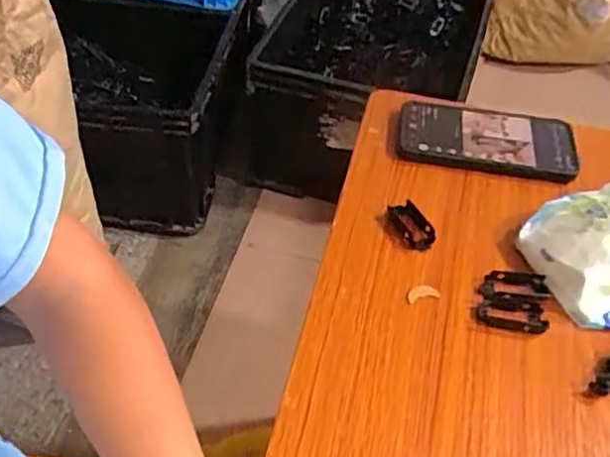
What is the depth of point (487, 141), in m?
0.611
